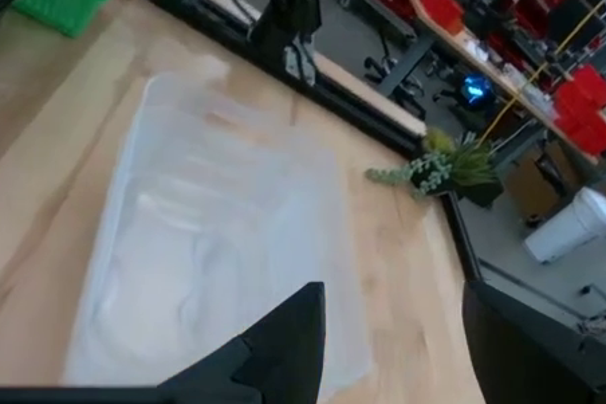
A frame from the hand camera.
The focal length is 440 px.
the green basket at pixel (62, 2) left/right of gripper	left
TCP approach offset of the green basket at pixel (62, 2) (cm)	33.6
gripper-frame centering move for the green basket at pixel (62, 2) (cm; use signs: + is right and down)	-27.1, -10.6
